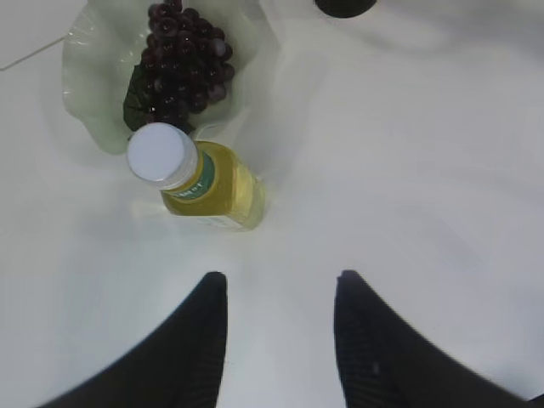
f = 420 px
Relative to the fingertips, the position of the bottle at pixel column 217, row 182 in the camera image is higher.
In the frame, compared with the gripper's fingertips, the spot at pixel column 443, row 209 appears higher.
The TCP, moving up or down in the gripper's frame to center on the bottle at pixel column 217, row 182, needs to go 0.035m down.
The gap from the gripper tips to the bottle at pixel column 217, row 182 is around 0.204m.
